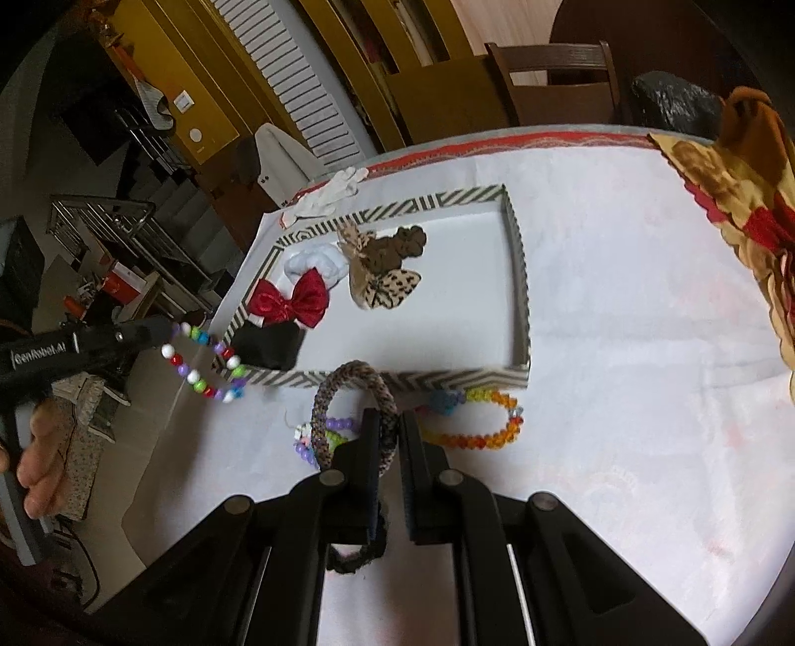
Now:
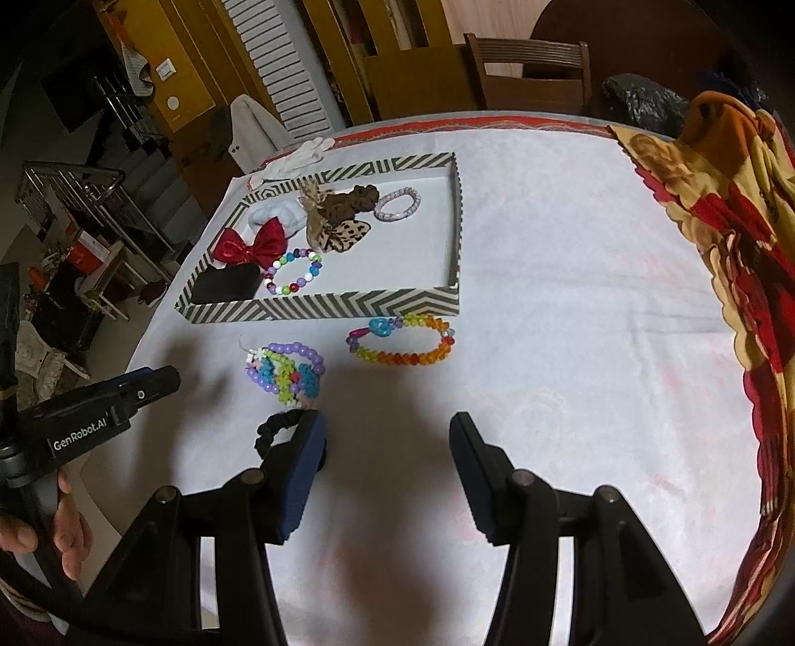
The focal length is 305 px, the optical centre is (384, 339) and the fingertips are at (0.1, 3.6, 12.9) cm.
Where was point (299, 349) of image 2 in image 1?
[352, 426]
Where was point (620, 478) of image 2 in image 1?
[681, 548]
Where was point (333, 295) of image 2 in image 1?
[388, 374]
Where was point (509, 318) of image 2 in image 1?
[578, 384]
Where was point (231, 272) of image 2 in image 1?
[270, 329]
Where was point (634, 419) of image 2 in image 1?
[698, 487]
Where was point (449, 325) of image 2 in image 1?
[517, 401]
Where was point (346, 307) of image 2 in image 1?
[403, 384]
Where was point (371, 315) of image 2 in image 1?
[431, 390]
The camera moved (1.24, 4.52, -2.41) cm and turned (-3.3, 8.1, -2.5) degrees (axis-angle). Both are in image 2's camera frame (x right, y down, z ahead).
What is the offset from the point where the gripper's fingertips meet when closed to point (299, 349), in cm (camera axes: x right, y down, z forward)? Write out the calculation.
In image 1: (352, 426)
Lens distortion: small
With the camera's turn undone = (352, 426) rotated by (3.3, -8.1, 2.5) degrees = (305, 407)
Parallax in y = 407 - 349 = 58 px
Pixels from centre = 407 - 339 = 68 px
Depth = (focal length * move down - pixels from centre * move ahead) / parallax = (305 * 4.52 - 68 * (-2.41)) / 58 = (1378.6 - (-163.88)) / 58 = 1542.48 / 58 = 26.6 cm
Right of the camera: about -7.6 cm
Down from the camera: about 0.9 cm
Offset = (right, down, depth) - fingertips = (-7.6, 0.9, 26.6) - (0.1, 3.6, 12.9) = (-7.7, -2.7, 13.7) cm
Between the fingers? no
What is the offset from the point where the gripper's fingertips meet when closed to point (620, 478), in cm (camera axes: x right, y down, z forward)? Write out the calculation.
In image 1: (681, 548)
Lens distortion: too large to triangulate
Depth by eye: about 14.2 cm
Right of the camera: about 15.9 cm
Down from the camera: about 9.3 cm
Offset = (right, down, depth) - fingertips = (15.9, 9.3, 14.2) - (0.1, 3.6, 12.9) = (15.8, 5.7, 1.3) cm
Between the fingers? no
